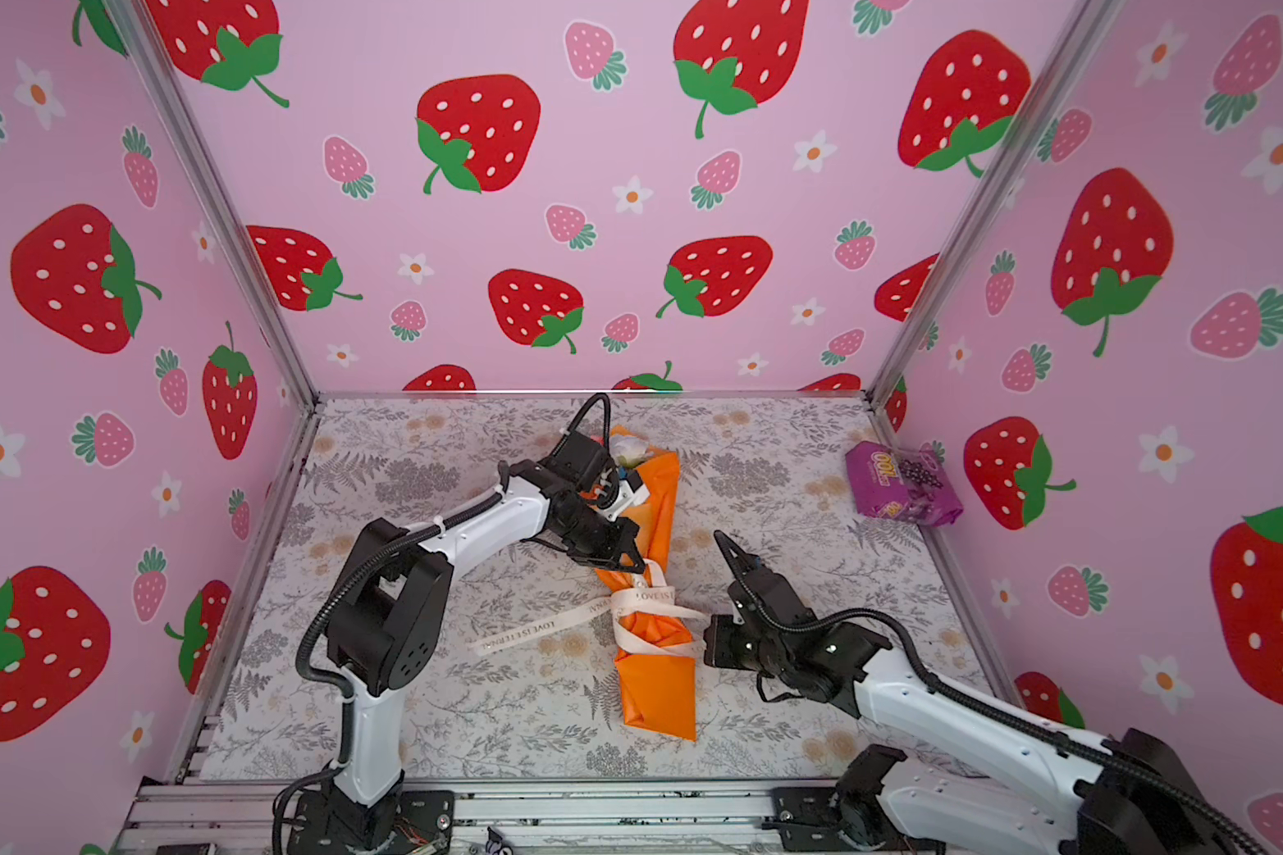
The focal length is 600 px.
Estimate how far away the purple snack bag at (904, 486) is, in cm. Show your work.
Physical size ≈ 13.3 cm
Opposite edges: (902, 522), (907, 449)
Size in the image = sqrt((907 - 902)^2 + (522 - 449)^2) = 73 px
Distance = focal length * physical size / size in the image = 600 * 13.3 / 73 = 109.3 cm
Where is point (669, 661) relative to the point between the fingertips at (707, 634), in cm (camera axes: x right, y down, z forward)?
-6.0, 2.7, -3.1
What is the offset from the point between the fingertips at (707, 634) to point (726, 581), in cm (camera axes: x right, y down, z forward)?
5.8, -5.3, 11.2
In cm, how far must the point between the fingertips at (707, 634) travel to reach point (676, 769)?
18.1
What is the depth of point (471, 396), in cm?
127.0
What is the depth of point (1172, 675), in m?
0.667
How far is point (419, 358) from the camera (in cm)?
119.6
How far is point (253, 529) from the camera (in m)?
1.079
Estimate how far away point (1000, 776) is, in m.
0.488
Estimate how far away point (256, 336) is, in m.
1.108
